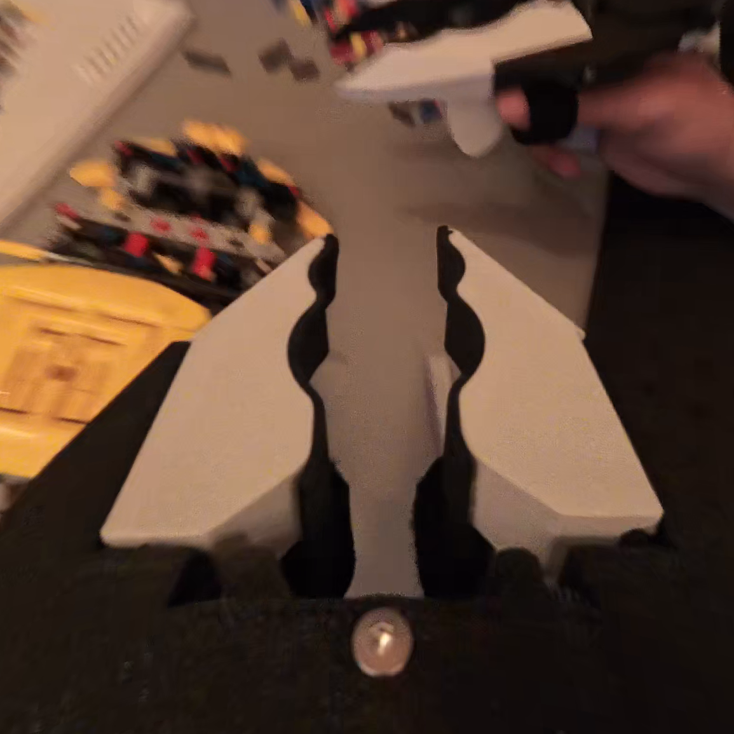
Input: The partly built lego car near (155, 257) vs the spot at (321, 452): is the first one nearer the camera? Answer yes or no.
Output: no
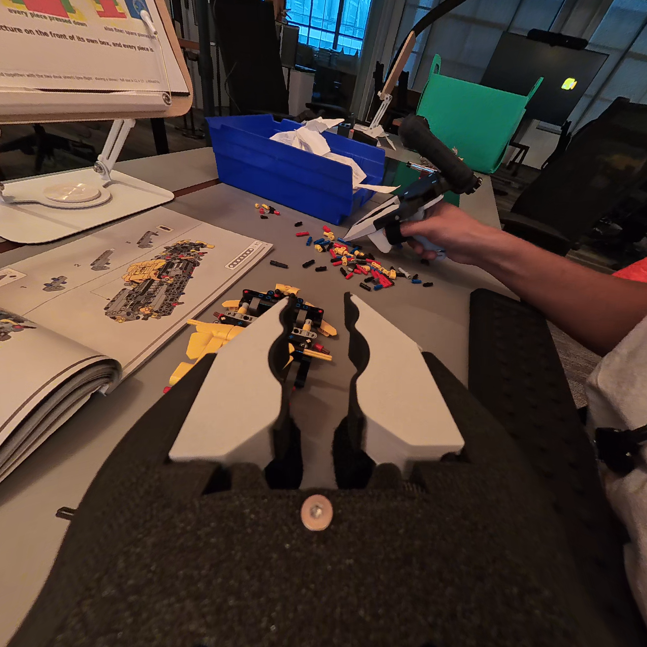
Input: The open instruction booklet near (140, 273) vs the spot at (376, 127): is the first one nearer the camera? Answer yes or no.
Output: yes
